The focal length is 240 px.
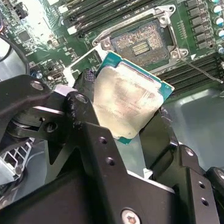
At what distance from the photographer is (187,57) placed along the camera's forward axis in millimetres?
304

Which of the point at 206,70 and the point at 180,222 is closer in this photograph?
the point at 180,222

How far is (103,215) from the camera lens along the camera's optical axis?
0.062m

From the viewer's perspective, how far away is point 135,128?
0.482 feet

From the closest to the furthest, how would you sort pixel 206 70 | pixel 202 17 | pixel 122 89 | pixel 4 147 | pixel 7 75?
pixel 4 147, pixel 122 89, pixel 202 17, pixel 206 70, pixel 7 75

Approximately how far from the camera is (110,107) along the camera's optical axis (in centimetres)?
13.8

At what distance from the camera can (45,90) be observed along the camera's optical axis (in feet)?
0.348

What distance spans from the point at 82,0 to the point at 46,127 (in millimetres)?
196

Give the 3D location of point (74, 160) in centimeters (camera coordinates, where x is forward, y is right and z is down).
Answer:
(9.2, -1.4, 1.9)

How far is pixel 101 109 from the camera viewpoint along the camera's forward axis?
138 mm

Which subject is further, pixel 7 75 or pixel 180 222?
pixel 7 75

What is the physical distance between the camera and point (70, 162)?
9.4cm

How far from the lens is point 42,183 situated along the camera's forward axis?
325 millimetres

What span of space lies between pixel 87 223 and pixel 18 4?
273 millimetres

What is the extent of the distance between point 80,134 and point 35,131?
0.027 meters

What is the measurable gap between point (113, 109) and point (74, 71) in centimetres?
18.9

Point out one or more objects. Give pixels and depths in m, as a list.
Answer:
- cpu (128, 98): 0.137 m

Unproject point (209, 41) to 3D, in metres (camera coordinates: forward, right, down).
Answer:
(0.293, 0.116, -0.084)
